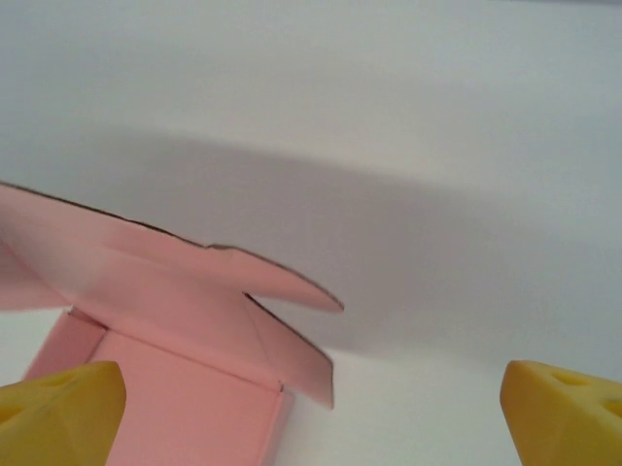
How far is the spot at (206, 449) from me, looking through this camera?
23.1 cm
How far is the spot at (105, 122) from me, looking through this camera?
36.8 cm
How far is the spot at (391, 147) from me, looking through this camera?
31.1 cm
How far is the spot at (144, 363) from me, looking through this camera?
25.9 cm
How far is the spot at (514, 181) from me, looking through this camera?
28.3 cm
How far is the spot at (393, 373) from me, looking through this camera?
23.6 cm
